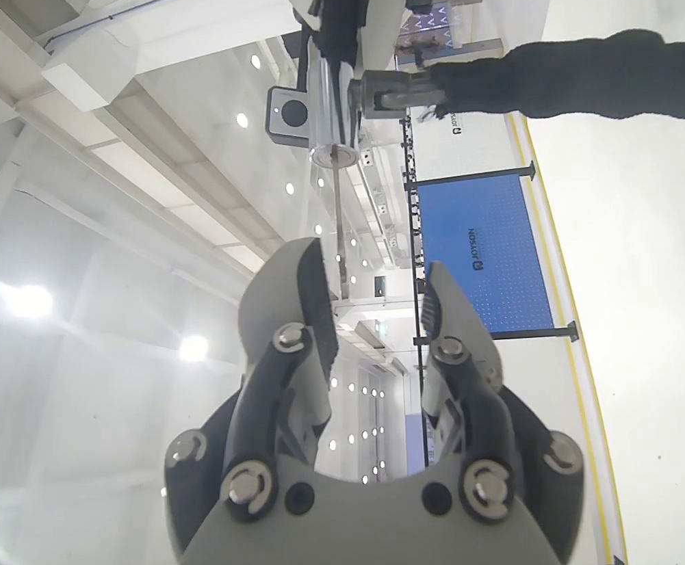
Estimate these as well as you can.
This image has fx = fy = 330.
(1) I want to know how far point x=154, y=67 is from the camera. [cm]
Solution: Somewhere near 405.9 cm.
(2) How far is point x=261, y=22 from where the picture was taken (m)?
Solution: Roughly 3.636 m from the viewpoint.
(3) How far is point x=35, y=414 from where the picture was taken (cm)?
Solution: Roughly 339.3 cm.
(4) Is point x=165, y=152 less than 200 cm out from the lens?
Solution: no
